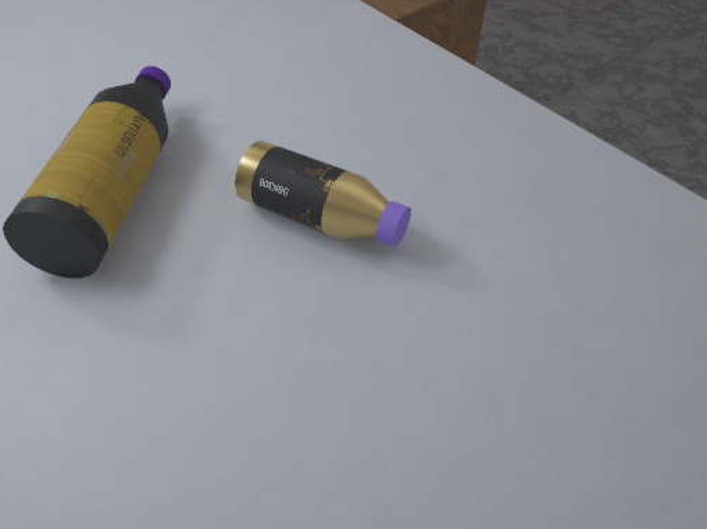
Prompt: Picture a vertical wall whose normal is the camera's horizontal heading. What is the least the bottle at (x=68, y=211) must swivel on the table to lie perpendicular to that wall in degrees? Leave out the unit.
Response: 5

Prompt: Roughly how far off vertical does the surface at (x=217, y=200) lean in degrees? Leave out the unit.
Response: 90

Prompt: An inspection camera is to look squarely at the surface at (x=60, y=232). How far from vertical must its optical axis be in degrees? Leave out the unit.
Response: 90

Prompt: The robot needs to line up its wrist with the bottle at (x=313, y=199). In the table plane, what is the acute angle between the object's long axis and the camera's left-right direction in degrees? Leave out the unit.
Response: 28

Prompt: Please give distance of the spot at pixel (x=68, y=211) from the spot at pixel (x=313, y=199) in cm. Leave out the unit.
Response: 16

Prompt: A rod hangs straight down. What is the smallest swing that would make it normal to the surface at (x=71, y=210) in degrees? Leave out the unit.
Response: 35

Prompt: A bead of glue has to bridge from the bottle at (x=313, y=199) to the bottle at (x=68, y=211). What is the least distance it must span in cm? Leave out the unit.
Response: 7

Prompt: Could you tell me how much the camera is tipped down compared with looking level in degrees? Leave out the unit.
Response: 50

